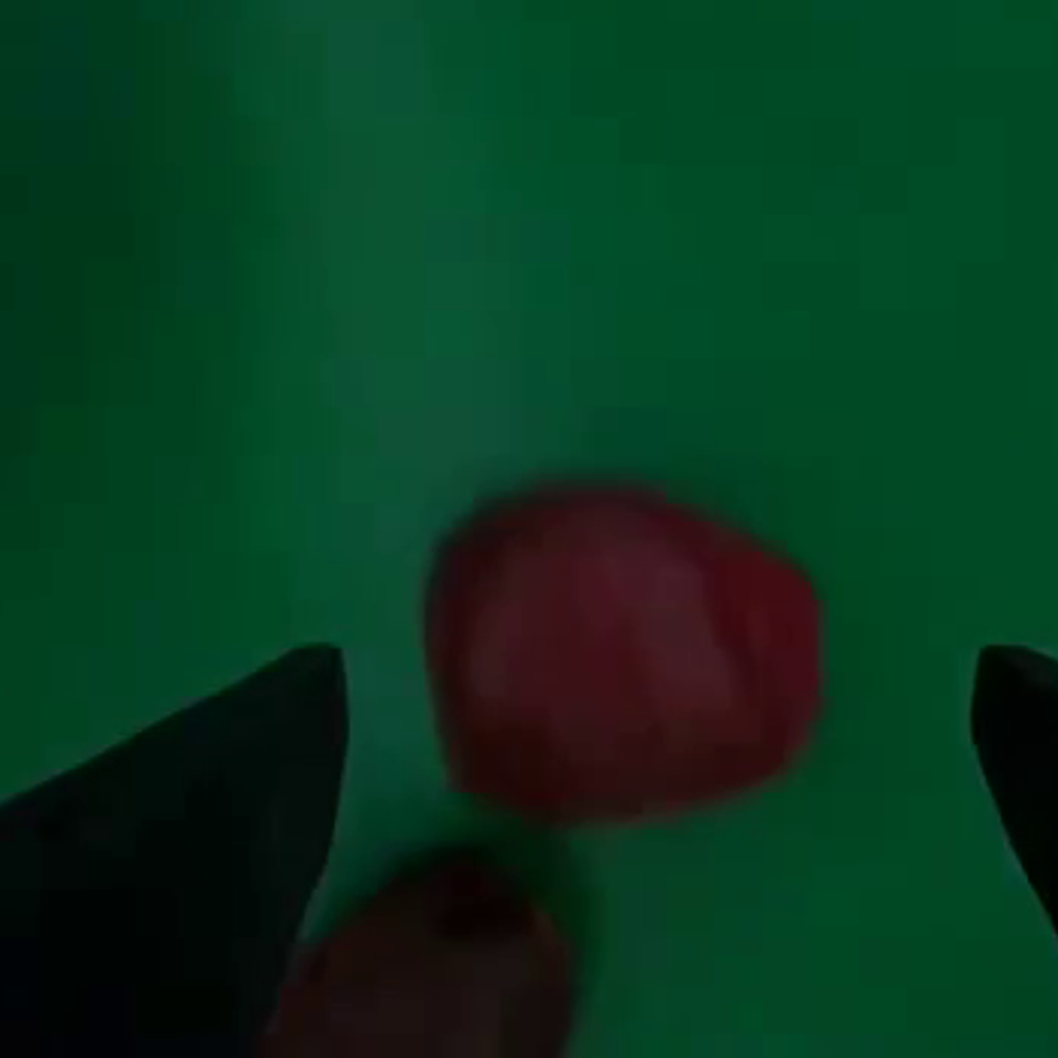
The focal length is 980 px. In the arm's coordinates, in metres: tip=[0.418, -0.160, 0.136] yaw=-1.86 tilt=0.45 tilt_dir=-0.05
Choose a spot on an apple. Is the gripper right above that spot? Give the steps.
Apple: pixel (622, 652)
Where the gripper would land: (680, 641)
Error right in the picture ≈ -0.013 m
Error up in the picture ≈ -0.003 m
Picture right, in the arm's axes = (cos(yaw), sin(yaw)) = (cos(-1.86), sin(-1.86)) = (-0.285, -0.958)
Picture up, in the arm's axes = (-sin(yaw), cos(yaw)) = (0.958, -0.285)
Move = error right · picture right + error up · picture up = -0.013 · (-0.285, -0.958) + (-0.003) · (0.958, -0.285) = (0.001, 0.013) m
Goal = tip + move = (0.418, -0.160) + (0.001, 0.013) = (0.419, -0.147) m
Length of the move = √(0.001² + 0.013²) = 0.013 m
Lined up (within 0.02 m)? 0.013 < 0.02, so yes
